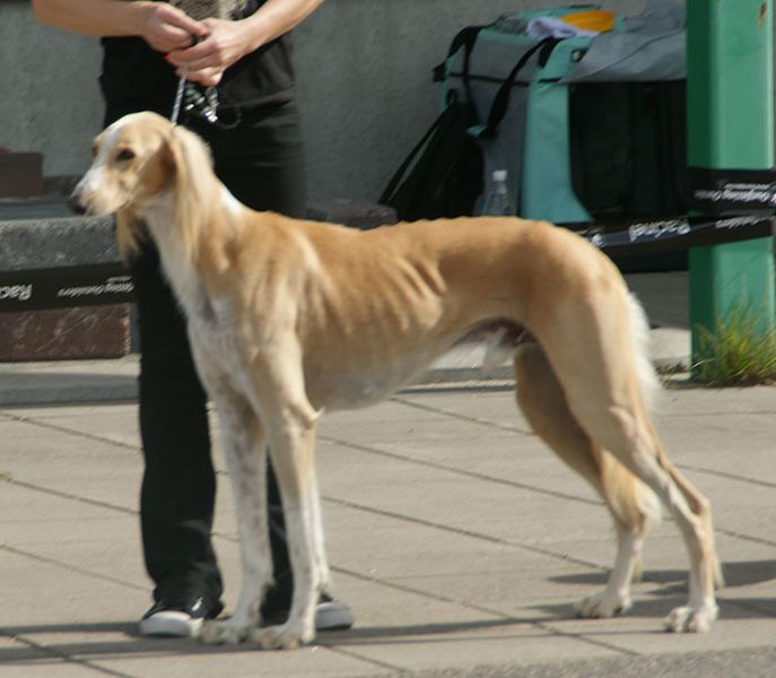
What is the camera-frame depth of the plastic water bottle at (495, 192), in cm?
2191.4
